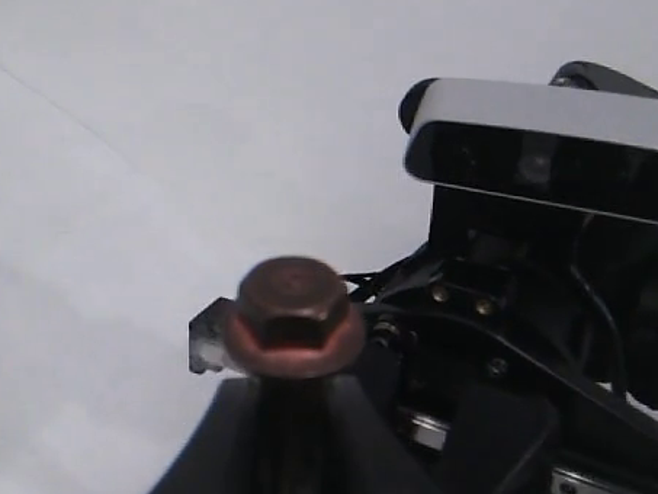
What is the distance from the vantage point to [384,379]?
18.0 cm

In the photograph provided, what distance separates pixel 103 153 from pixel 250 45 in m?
0.19

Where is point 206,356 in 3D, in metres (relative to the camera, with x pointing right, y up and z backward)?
(-0.039, -0.035, -0.230)

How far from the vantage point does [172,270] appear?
2.030 ft

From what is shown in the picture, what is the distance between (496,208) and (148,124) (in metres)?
0.44

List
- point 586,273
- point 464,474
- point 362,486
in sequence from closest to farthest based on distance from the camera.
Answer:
point 362,486
point 464,474
point 586,273

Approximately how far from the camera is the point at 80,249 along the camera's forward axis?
0.56 metres

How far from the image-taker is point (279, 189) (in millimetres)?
612

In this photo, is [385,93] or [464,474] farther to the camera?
[385,93]

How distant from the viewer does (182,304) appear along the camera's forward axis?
1.965ft

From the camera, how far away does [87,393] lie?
1.582ft

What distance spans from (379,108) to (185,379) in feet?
0.84

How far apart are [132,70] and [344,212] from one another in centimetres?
21.1

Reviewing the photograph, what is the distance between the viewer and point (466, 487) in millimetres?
174

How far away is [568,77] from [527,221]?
58 millimetres

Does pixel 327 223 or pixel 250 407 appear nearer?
pixel 250 407

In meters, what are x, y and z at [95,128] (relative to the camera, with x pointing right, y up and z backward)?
(-0.203, 0.103, -0.610)

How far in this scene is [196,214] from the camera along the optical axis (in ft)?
2.10

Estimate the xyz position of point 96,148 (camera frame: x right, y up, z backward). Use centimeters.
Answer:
(-21.5, 9.1, -65.0)

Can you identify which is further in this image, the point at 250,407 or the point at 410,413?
the point at 410,413

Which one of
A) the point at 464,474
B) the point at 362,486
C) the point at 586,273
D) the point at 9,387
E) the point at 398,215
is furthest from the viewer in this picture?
the point at 398,215

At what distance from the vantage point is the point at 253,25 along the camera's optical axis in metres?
0.53

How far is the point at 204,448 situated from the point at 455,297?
4.74 inches
